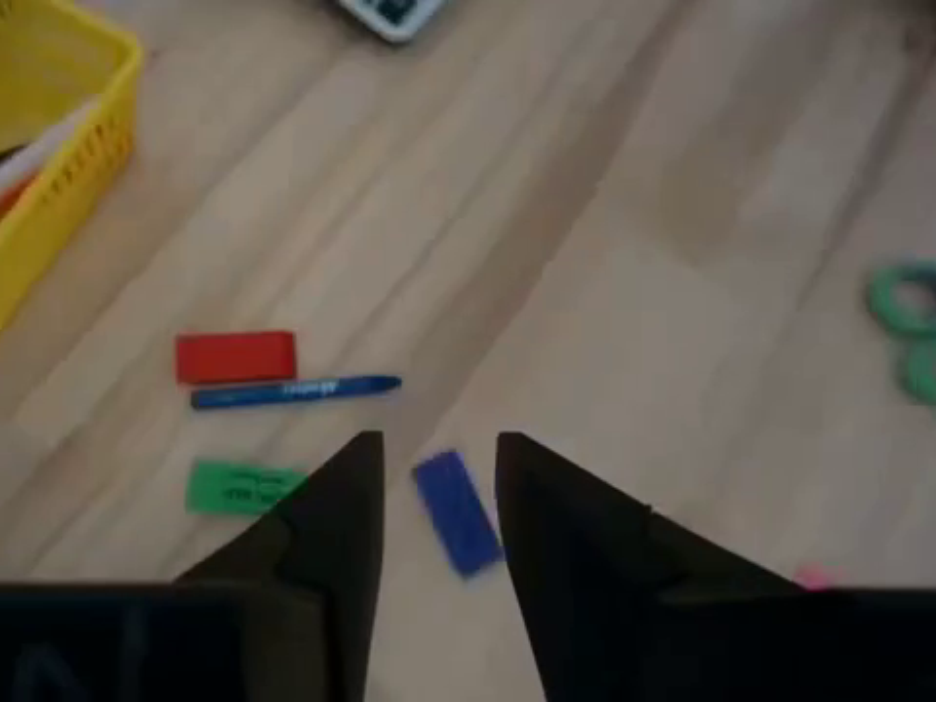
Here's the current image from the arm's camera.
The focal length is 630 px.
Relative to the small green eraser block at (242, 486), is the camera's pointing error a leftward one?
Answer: No.
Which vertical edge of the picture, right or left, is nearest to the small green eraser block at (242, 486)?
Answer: Left.
